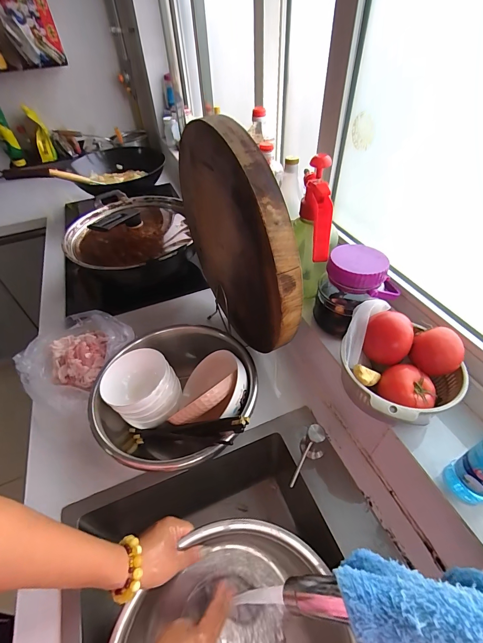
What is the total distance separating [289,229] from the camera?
1.277ft

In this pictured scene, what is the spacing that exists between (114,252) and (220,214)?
0.435 m

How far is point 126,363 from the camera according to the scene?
0.560 metres

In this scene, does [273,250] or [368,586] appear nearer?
[368,586]

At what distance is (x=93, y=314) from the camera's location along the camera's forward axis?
690 millimetres

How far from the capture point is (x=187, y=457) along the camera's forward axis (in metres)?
0.427

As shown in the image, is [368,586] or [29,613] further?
[29,613]

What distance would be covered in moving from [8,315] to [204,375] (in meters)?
1.468

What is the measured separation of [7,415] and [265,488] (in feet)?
4.913

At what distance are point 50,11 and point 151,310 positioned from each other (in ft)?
5.964

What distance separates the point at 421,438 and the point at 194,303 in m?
0.577

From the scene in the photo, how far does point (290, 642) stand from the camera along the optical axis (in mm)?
507

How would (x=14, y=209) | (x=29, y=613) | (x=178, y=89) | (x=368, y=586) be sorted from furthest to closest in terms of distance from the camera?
(x=14, y=209), (x=178, y=89), (x=29, y=613), (x=368, y=586)

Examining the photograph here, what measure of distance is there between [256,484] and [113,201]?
90.0 centimetres

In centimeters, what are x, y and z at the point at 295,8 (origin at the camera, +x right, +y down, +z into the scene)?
(11.6, -66.9, 66.4)

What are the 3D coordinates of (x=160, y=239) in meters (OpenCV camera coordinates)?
(-0.221, -0.223, 0.847)

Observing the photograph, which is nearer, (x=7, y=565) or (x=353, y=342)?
(x=7, y=565)

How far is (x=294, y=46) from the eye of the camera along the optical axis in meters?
0.712

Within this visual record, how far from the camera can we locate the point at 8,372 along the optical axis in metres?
1.602

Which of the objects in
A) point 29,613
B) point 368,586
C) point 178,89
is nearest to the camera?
point 368,586

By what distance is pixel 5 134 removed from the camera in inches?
57.64

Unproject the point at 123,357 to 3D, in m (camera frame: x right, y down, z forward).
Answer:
(-0.213, 0.066, 0.562)

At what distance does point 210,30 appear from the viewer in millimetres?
966
